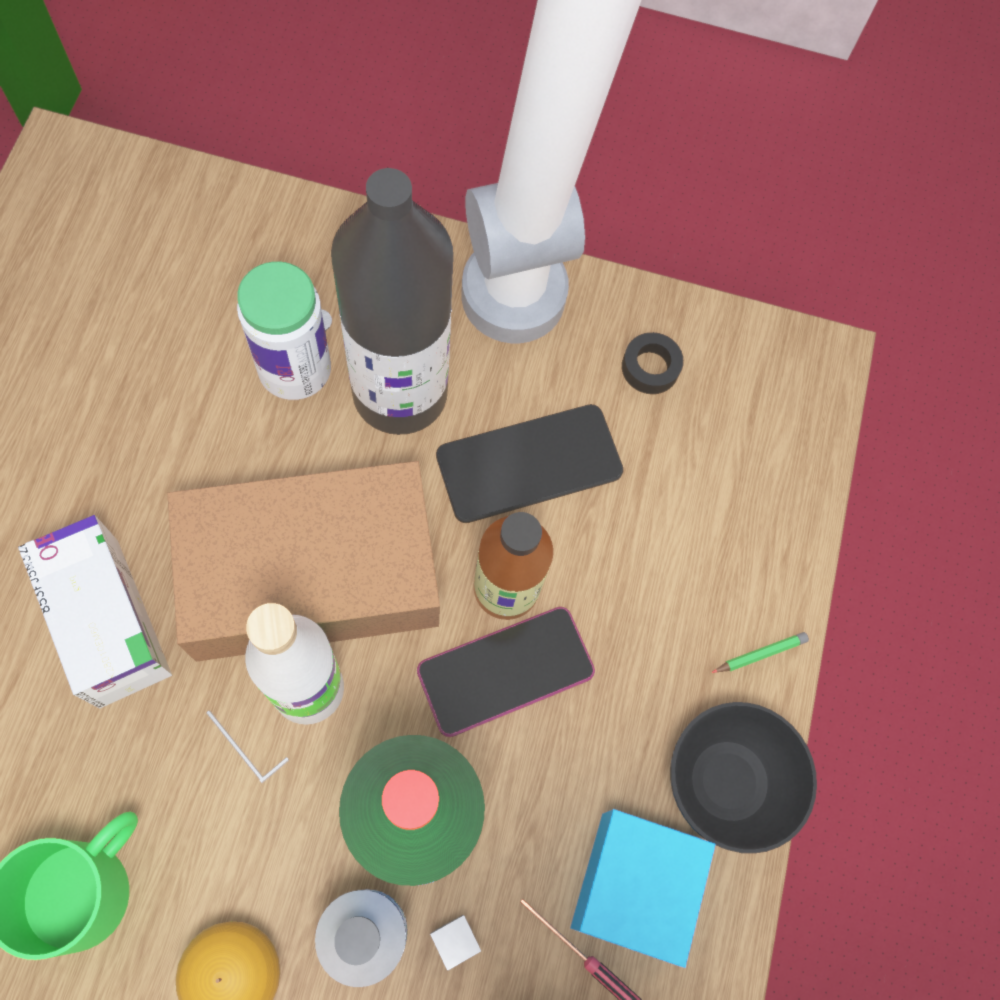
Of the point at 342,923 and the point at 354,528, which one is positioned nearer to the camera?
the point at 342,923

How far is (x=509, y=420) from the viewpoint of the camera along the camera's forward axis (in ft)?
3.274

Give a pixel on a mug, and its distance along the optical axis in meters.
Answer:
[64,893], 0.837 meters

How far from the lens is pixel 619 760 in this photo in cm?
90.1

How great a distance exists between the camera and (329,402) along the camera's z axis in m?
0.992

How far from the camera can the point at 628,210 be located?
7.203 feet

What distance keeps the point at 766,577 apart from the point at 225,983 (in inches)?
21.51

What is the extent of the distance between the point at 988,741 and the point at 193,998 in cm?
154.2

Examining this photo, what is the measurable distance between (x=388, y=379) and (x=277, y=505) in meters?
0.136

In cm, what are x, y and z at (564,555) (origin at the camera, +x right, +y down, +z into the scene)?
(5.7, 4.9, 95.8)

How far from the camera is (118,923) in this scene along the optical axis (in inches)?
32.75

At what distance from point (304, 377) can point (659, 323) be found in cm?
34.3

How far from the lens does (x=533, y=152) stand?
75.7 cm

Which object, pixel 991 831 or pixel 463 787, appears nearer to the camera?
pixel 463 787

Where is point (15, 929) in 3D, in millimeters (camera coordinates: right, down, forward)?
(-356, 315, 796)

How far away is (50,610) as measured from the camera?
2.762 ft

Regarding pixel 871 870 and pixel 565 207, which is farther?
pixel 871 870

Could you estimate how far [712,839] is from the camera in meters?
0.838
